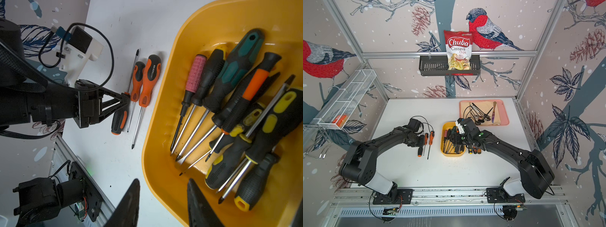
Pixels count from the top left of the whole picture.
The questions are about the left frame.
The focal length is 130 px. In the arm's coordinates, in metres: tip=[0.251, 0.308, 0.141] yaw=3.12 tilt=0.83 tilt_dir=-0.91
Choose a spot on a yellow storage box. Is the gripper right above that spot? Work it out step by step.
Yellow storage box: pixel (195, 29)
Spot straight below the gripper: (207, 158)
Offset right in the picture: about 0.004 m
Offset up in the picture: about 0.170 m
Picture right, in the arm's axes = (cos(yaw), sin(yaw)) = (cos(3.12), sin(3.12)) = (-1.000, 0.022)
Picture up, in the arm's axes = (-sin(yaw), cos(yaw)) = (-0.022, -1.000)
Move = offset right * picture right + offset up * picture up = 0.004 * (-1.000, 0.022) + 0.170 * (-0.022, -1.000) = (-0.008, -0.170) m
Goal = tip + move = (0.251, 0.308) + (-0.008, -0.170) = (0.243, 0.138) m
Length of the move = sqrt((-0.008)^2 + (-0.170)^2) = 0.170 m
Lined up (within 0.02 m)? 0.170 >= 0.02, so no
